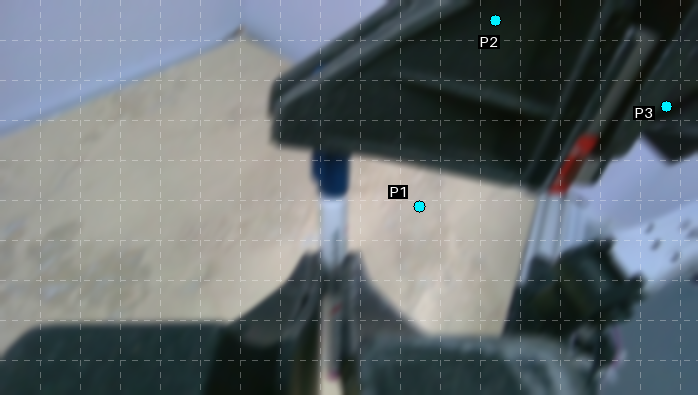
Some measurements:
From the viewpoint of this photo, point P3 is 12.0 cm away.
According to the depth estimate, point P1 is 57.7 cm from the camera.
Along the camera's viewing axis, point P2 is 9.8 cm out.
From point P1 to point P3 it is 46.0 cm.
